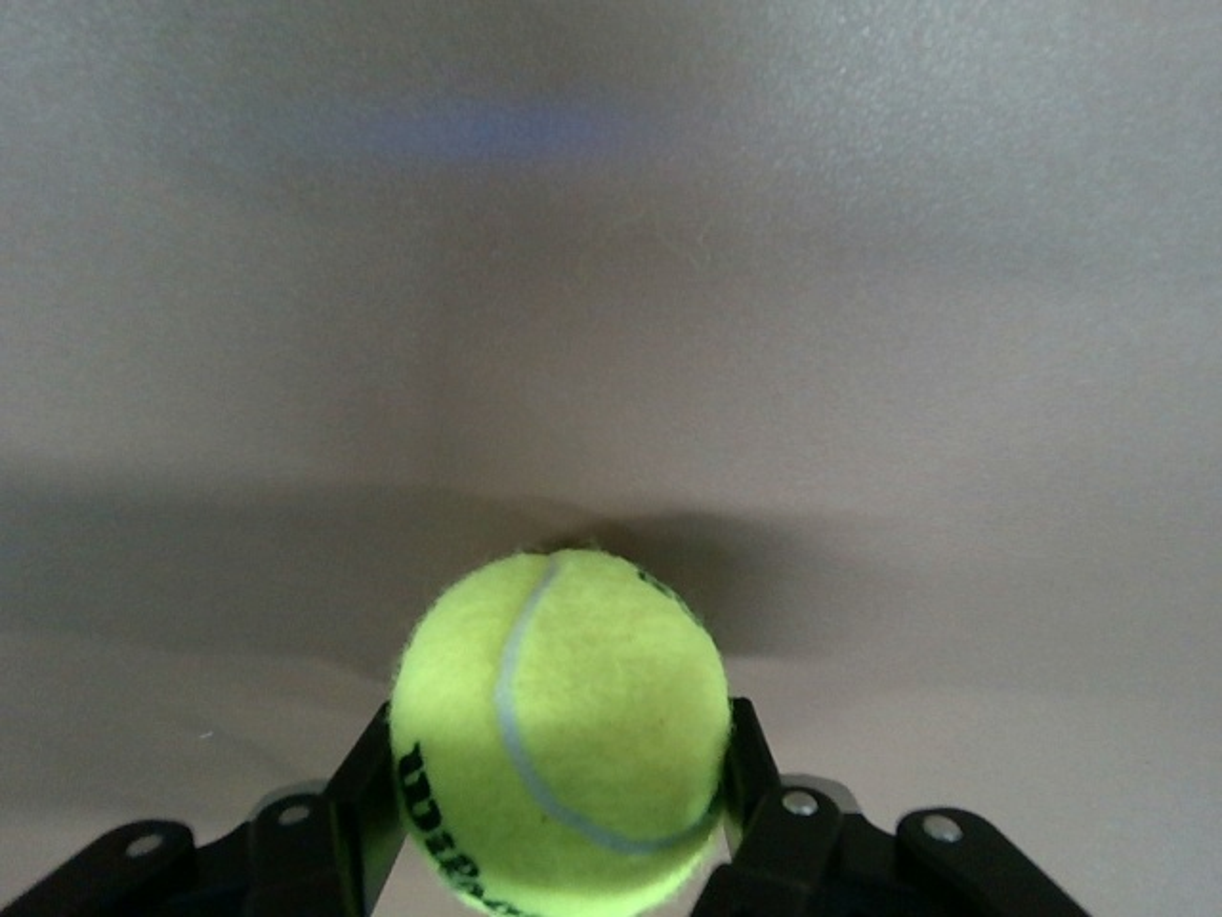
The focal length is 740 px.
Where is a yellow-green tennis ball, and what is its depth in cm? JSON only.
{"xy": [562, 696], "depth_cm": 11.8}
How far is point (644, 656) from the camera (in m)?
0.12
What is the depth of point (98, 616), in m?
0.17
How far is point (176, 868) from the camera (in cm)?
10.2
